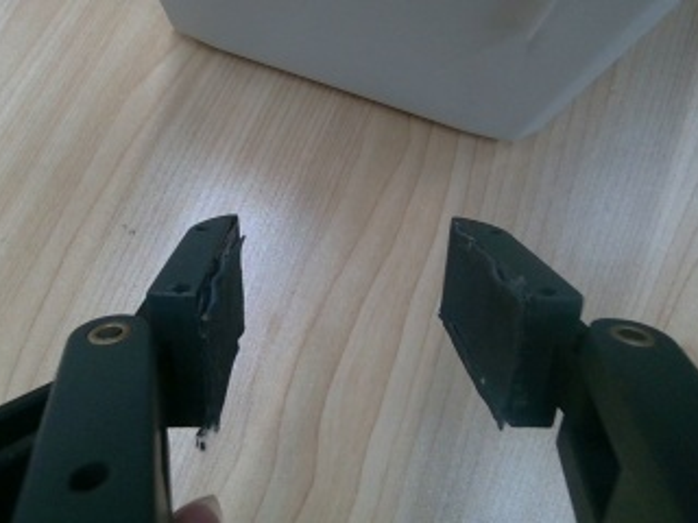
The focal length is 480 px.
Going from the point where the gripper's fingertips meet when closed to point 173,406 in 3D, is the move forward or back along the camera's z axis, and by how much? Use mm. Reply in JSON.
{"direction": "back", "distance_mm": 29}

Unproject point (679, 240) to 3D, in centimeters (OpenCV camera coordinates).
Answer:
(12.6, -0.8, 19.0)

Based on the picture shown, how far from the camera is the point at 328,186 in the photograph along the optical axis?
0.611 feet

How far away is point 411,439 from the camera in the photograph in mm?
170

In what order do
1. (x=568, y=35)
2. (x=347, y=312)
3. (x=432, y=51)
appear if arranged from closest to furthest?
1. (x=568, y=35)
2. (x=432, y=51)
3. (x=347, y=312)

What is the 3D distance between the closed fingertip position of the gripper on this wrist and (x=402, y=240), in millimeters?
80

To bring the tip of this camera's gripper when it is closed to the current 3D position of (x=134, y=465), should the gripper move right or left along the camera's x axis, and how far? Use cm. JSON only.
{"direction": "left", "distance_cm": 2.0}

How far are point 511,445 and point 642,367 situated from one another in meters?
0.116

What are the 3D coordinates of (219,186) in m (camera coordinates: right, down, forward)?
(-0.051, -0.030, 0.183)

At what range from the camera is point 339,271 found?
0.591ft

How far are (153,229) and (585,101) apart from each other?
0.595ft

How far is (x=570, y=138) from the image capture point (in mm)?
196

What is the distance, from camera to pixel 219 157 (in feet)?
0.609

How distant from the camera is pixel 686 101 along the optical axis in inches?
7.99

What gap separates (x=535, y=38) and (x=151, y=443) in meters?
0.132

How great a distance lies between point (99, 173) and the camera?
18.1cm

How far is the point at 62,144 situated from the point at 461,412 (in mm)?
186

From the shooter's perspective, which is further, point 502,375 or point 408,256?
point 408,256

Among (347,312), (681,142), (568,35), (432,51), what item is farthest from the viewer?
(681,142)

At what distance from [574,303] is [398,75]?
0.377 feet

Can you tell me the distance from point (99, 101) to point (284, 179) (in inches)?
3.33

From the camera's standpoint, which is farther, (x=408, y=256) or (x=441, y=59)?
(x=408, y=256)

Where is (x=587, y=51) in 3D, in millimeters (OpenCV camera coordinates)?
(63, -55, 129)

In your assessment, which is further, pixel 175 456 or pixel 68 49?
pixel 68 49

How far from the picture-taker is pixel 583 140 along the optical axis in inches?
7.72

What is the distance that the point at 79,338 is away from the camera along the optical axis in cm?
7.0

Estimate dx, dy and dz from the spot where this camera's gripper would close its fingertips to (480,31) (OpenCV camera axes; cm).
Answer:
(4.0, -5.9, 2.6)
